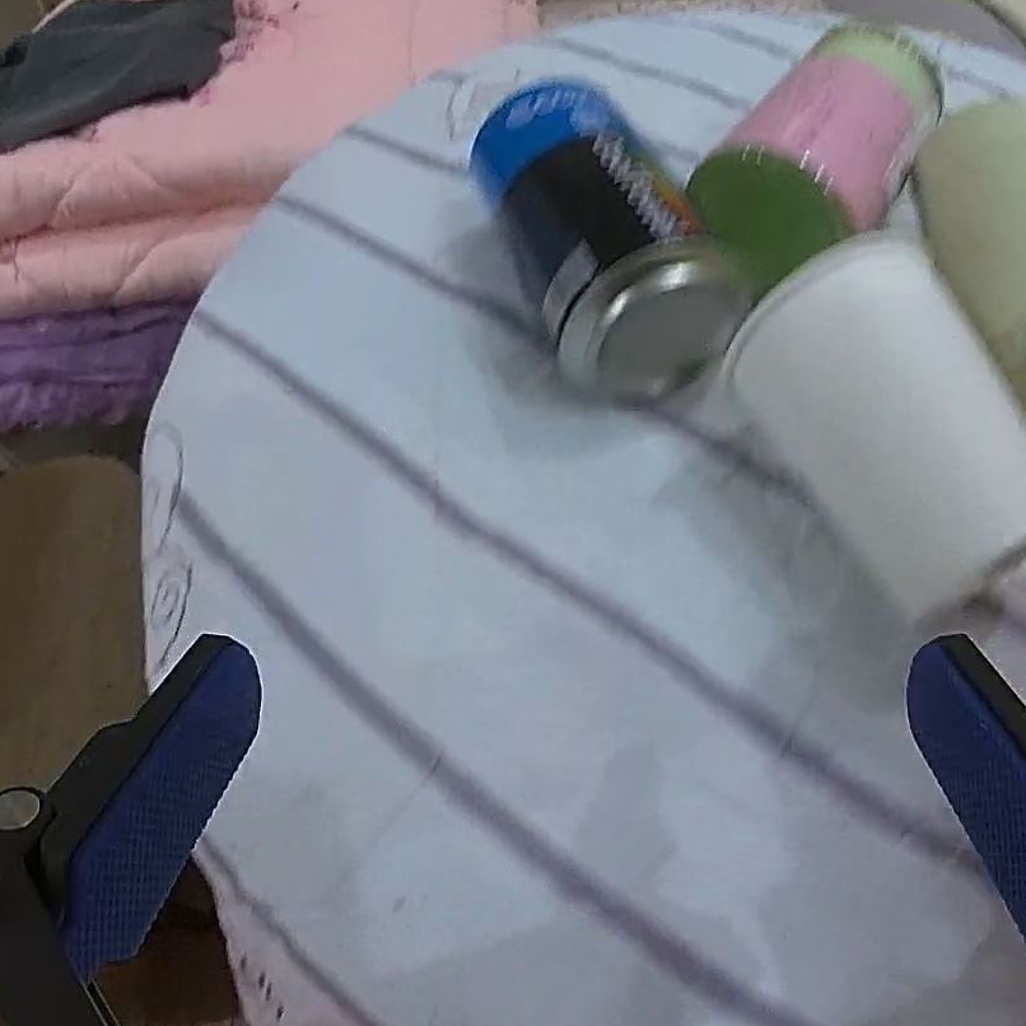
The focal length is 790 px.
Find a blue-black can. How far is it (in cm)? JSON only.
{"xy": [634, 293], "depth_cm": 21.4}
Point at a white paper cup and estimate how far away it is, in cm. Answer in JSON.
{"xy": [861, 368], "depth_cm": 18.2}
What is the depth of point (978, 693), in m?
0.09
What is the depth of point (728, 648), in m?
0.20
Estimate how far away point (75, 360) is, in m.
0.83
